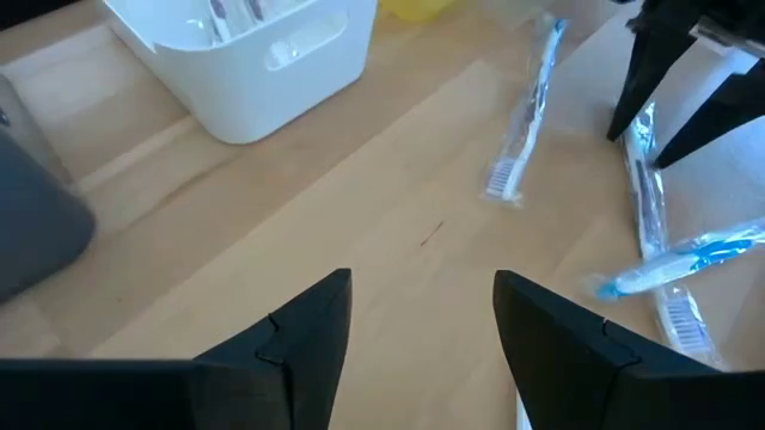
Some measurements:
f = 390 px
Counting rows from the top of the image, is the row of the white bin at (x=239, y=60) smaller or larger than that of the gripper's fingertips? Smaller.
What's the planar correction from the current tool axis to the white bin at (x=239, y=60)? 8.1 cm left and 6.4 cm up.
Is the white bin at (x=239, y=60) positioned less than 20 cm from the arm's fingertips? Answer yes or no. Yes.
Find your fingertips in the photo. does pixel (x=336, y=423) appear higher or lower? Lower.
